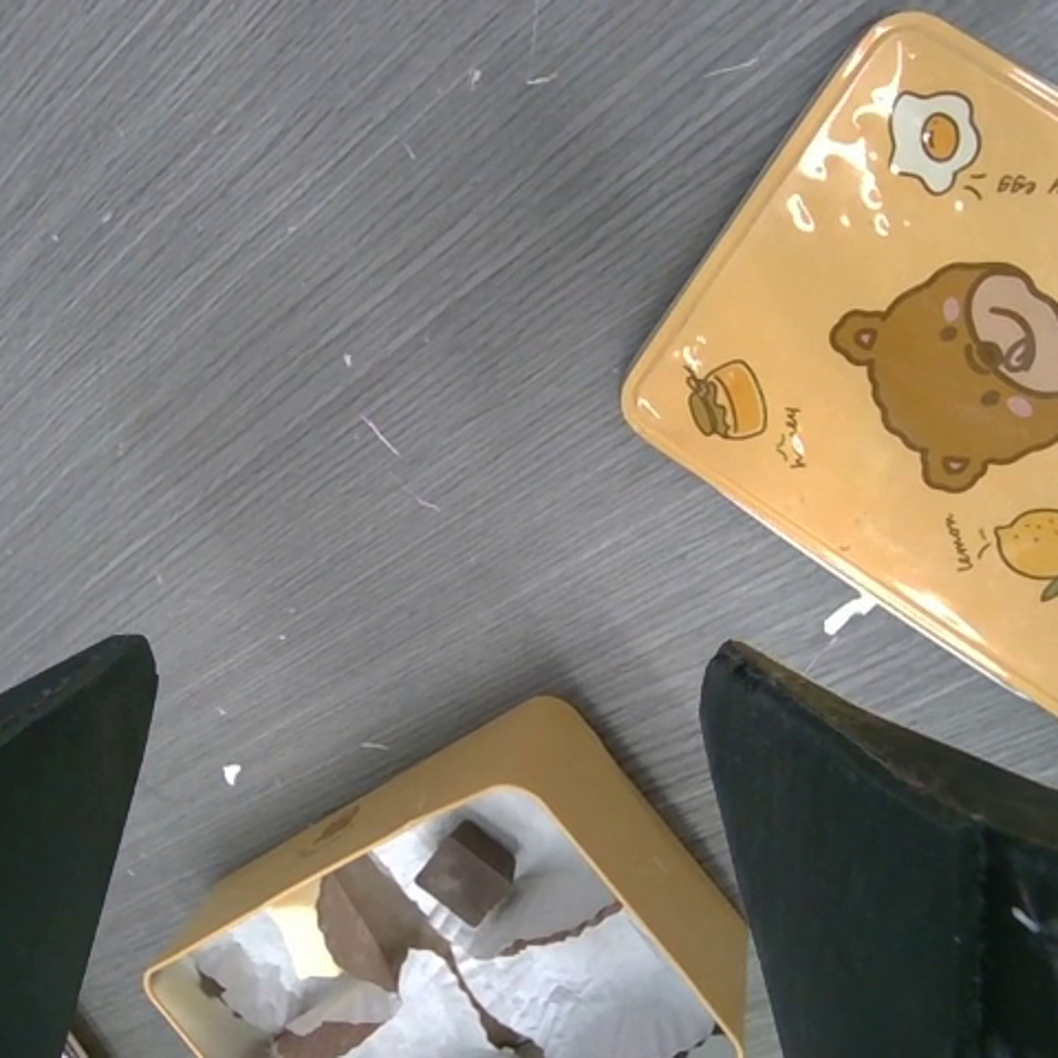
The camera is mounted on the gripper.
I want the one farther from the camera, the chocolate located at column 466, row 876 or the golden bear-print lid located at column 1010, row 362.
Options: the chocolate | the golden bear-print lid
the chocolate
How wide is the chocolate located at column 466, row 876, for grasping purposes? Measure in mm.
27 millimetres.
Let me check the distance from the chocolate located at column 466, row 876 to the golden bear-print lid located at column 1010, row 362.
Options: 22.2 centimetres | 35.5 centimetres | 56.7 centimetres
22.2 centimetres
